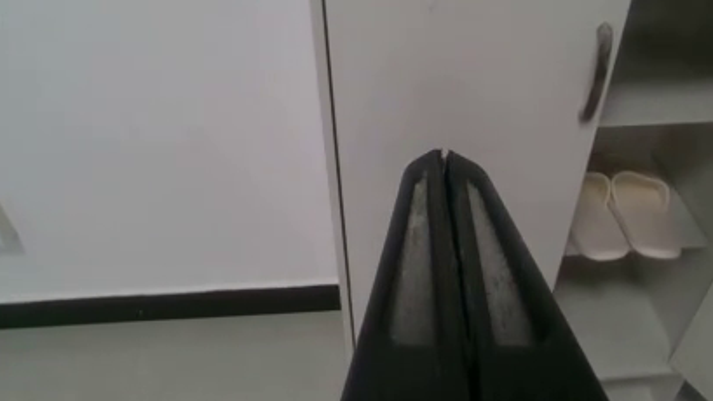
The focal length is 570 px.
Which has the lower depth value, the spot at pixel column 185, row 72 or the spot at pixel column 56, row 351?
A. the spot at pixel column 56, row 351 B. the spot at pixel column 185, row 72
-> B
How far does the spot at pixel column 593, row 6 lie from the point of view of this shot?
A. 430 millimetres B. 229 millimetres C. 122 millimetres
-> A
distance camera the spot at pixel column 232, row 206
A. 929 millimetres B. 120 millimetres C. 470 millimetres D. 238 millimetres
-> A
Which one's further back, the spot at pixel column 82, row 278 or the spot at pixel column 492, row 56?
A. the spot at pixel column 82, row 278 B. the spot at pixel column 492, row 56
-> A
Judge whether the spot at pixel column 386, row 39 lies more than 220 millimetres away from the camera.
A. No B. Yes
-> B
